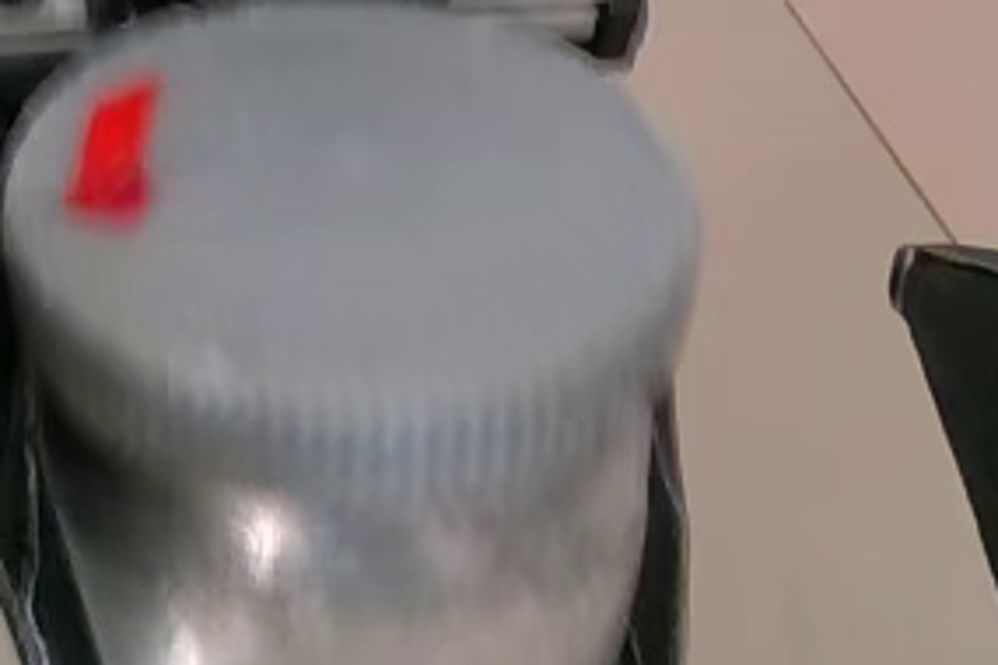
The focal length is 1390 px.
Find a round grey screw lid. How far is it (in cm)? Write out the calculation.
Location: (341, 243)
Opposite edges: (5, 208), (695, 279)
Size in pixels = sqrt((695 - 5)^2 + (279 - 208)^2) = 694 px
Physical size: about 4.4 cm
Distance = focal length * physical size / size in pixels = 1390 * 4.4 / 694 = 8.8 cm
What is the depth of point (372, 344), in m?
0.079
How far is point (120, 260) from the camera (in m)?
0.085
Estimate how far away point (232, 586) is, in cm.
8.6
